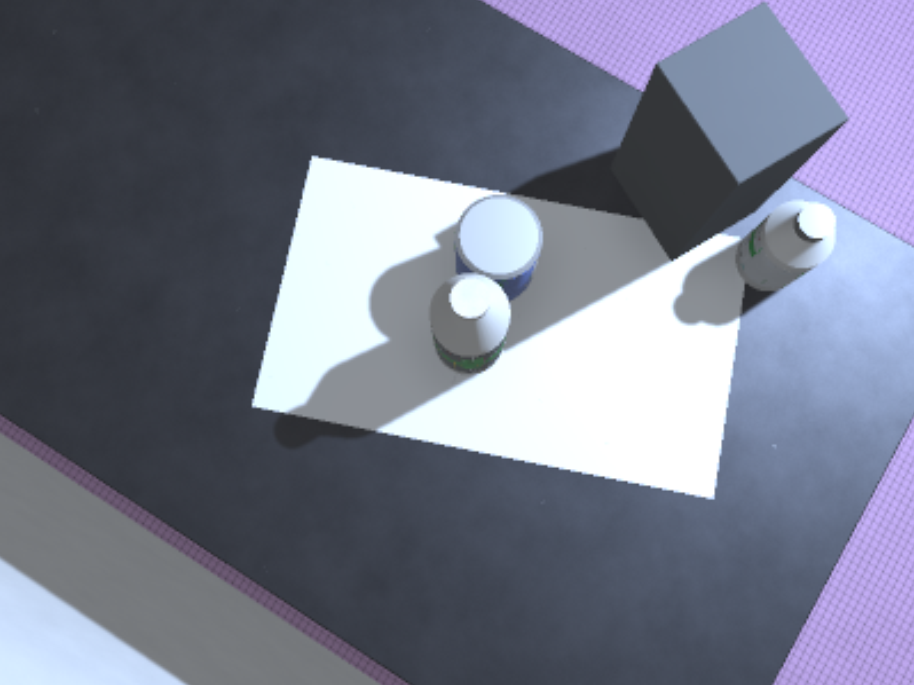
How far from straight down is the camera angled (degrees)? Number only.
9
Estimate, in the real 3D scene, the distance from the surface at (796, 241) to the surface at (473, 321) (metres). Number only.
0.286
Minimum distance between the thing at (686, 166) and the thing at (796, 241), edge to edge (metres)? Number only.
0.015
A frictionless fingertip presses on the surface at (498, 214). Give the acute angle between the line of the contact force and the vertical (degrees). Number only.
0
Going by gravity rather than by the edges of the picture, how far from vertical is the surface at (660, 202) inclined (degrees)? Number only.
0
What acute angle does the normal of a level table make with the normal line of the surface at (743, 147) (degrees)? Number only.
0
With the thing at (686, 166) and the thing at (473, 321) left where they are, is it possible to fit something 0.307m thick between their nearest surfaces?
No.
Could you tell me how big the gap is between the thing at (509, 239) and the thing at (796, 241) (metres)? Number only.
0.191
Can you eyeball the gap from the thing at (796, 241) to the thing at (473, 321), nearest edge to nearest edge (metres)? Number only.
0.230
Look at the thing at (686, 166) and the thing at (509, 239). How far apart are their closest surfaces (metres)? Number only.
0.108
